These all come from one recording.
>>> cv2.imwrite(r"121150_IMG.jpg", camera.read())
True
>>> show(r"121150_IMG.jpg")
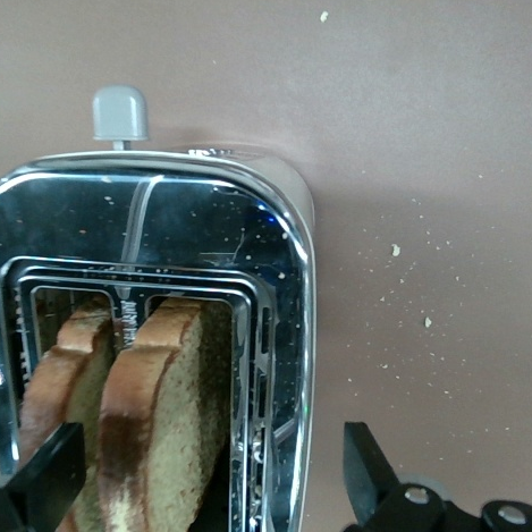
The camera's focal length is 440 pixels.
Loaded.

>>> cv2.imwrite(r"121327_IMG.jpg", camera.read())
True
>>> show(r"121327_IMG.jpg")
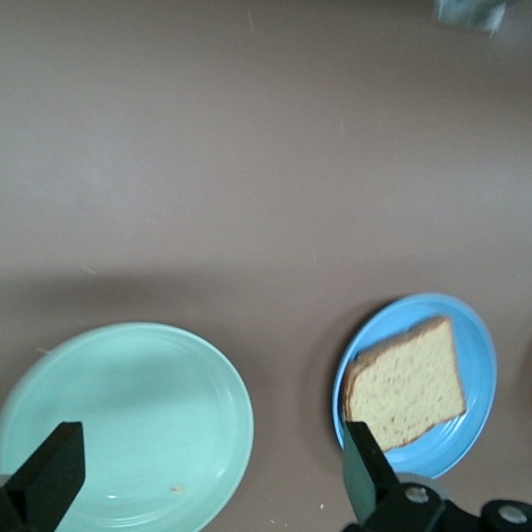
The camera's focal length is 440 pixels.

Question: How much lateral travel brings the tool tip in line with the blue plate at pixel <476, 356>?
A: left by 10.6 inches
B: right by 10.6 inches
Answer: B

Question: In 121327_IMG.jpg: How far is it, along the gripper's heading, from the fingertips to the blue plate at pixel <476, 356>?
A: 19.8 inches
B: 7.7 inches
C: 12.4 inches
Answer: C

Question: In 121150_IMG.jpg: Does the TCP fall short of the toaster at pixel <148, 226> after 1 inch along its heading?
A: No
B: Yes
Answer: A

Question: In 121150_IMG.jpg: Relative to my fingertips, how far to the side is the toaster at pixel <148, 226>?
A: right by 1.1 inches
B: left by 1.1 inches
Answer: B

